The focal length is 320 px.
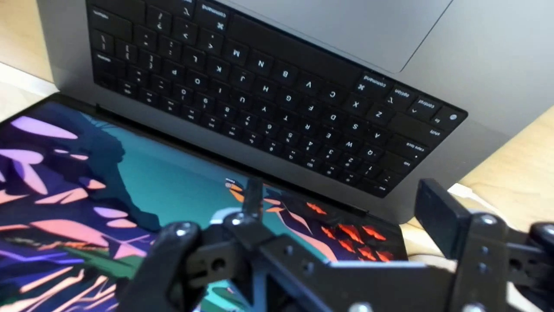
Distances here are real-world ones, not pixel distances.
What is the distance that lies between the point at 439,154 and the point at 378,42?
109mm

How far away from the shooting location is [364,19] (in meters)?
0.20

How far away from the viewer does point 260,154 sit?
0.978 feet

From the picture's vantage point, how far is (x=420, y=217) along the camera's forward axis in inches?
6.20

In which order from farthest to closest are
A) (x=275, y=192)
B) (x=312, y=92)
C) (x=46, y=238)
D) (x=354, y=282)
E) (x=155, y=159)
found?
(x=275, y=192) → (x=155, y=159) → (x=312, y=92) → (x=46, y=238) → (x=354, y=282)

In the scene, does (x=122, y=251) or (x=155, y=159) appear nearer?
(x=122, y=251)

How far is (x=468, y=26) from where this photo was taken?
187mm

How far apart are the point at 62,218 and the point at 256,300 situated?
0.17m

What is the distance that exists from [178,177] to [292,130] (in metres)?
0.10

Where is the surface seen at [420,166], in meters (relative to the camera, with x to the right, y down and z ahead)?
(0.118, 0.008, 0.267)

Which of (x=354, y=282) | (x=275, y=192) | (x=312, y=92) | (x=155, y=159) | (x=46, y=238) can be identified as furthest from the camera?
(x=275, y=192)

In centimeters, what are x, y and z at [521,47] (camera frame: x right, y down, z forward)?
(14.4, -6.5, 18.9)

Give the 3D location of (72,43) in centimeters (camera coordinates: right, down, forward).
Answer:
(-16.4, -8.9, 25.1)

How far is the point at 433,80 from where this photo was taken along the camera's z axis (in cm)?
21.4

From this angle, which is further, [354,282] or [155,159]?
[155,159]

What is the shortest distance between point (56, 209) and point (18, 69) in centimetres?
17.5

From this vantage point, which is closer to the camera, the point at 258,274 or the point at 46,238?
the point at 258,274

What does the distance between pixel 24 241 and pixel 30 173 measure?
2.20 inches

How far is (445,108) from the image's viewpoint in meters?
0.23

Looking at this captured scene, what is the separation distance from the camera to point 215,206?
26.1cm

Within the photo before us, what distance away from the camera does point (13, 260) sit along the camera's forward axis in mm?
175

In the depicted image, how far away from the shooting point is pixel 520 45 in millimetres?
189
